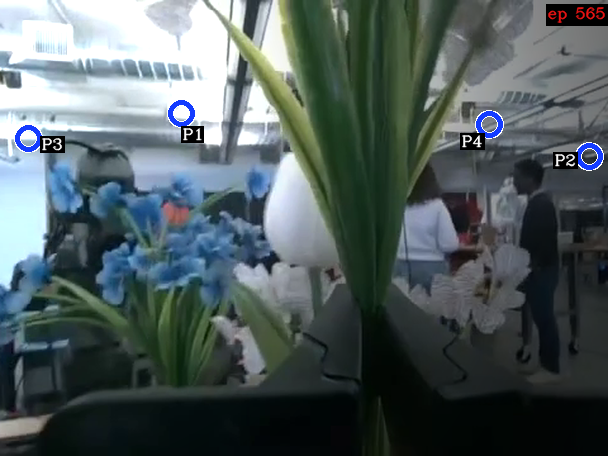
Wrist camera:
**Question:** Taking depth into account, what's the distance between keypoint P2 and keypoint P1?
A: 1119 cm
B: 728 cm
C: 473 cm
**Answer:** C: 473 cm

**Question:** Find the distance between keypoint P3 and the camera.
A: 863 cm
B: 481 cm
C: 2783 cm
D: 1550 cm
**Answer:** B: 481 cm

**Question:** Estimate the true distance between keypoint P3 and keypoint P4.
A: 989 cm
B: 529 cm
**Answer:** B: 529 cm

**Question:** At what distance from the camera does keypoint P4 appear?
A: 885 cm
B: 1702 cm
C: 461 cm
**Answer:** C: 461 cm

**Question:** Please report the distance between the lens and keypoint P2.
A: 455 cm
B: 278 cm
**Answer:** A: 455 cm

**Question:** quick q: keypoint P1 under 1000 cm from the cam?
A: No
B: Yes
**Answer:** B: Yes

